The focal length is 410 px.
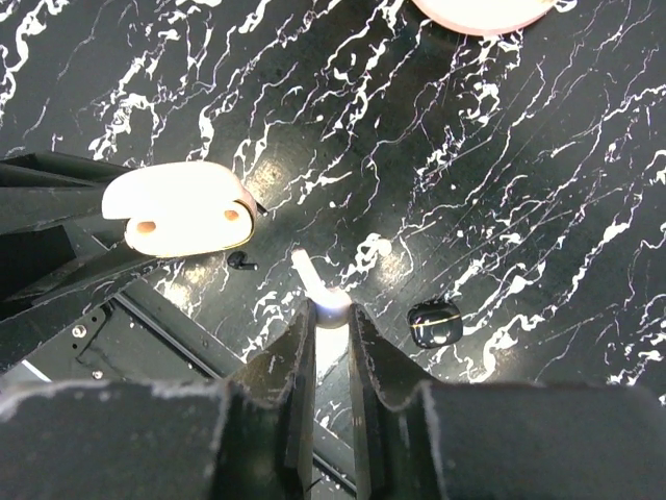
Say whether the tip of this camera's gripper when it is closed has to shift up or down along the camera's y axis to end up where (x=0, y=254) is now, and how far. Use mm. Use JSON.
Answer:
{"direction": "up", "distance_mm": 19}

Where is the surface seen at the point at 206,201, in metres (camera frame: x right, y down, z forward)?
(-0.048, -0.019, 0.149)

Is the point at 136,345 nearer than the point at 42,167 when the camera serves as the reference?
No

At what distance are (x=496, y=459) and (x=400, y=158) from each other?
1.347 ft

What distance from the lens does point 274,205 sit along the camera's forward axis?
0.435 m

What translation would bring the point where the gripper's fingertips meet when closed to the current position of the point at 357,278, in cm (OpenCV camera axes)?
(2.3, 0.6, 28.6)

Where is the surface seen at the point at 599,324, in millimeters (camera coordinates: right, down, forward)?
(275, 73, 422)

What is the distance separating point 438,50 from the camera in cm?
41.0

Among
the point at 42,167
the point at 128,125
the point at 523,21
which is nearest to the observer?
the point at 42,167

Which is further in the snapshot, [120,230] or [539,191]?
[120,230]

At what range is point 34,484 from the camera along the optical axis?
29 millimetres

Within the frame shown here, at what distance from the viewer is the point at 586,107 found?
1.328 ft

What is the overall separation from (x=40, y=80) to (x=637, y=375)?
2.344 ft

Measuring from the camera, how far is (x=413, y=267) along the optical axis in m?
0.430

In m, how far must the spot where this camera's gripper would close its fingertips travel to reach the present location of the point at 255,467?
0.092

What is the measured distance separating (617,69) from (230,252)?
1.431 feet

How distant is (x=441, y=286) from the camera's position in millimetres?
430

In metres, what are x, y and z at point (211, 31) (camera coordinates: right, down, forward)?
(-0.131, -0.233, 0.424)

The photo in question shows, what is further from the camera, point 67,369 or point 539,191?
point 67,369

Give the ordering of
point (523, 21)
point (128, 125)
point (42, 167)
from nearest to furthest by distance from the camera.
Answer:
point (42, 167) < point (523, 21) < point (128, 125)

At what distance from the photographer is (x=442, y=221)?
0.424m

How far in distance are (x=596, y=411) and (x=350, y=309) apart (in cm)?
11.1

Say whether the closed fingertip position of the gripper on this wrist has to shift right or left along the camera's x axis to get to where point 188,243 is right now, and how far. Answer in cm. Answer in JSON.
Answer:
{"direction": "left", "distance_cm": 6.1}

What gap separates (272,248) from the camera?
0.439 metres

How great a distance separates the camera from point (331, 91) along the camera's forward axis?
0.420m

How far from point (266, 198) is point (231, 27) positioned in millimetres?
181

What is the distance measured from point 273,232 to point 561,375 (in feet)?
1.122
